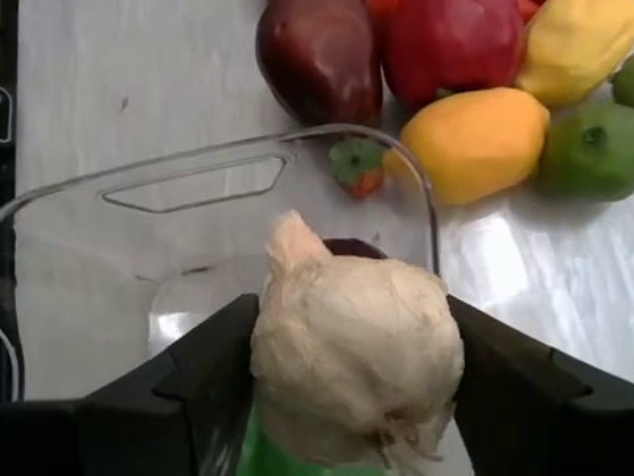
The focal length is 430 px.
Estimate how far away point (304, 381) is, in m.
0.078
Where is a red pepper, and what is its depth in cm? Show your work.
Location: (453, 41)
Edges: (385, 53), (522, 53)
Size in pixels = 522 - 385 = 137 px
Real size: about 6.5 cm
Distance = focal length * real size / size in pixels = 430 * 6.5 / 137 = 20.4 cm
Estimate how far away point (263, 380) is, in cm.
8.3
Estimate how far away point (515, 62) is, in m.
0.206
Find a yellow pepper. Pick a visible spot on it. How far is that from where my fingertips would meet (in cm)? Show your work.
Where the fingertips would meet: pixel (351, 315), depth: about 10.9 cm
Yellow pepper: pixel (583, 32), depth: about 19.9 cm
Forward = object depth - fingertip depth = 19.9 - 10.9 = 9.0 cm
Right of the fingertips: about 11.7 cm
Down from the fingertips: about -11.6 cm
Distance = sqrt(forward^2 + right^2 + down^2) = sqrt(9.0^2 + 11.7^2 + (-11.6)^2) = 18.8 cm
